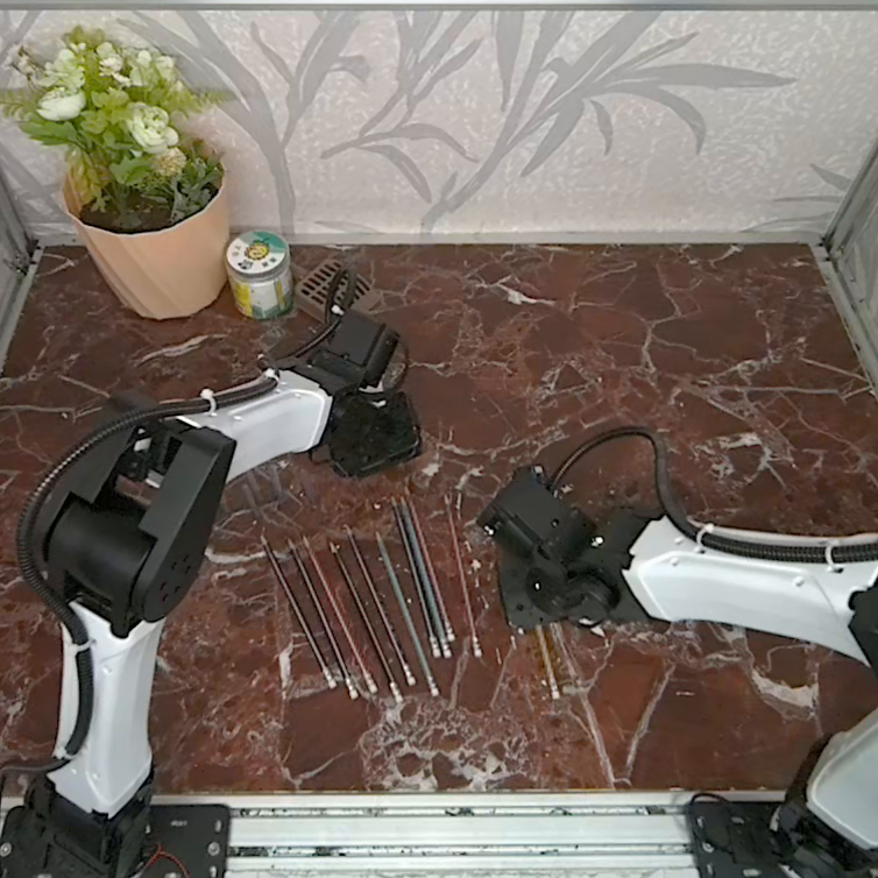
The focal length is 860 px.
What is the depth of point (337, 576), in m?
0.913
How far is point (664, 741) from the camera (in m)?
0.818
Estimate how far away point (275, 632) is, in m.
0.878
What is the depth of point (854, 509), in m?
0.969
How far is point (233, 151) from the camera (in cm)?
115.3
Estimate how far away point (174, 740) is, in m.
0.816
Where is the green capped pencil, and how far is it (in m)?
(410, 516), 0.953 m
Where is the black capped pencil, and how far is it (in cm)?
(367, 621), 88.0 cm
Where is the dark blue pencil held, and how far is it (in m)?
(301, 571), 0.914 m
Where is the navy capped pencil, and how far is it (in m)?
(434, 648), 0.862 m
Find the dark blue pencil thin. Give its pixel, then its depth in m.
(268, 549), 0.932 m
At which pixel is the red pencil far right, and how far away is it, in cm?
(454, 526), 94.8 cm
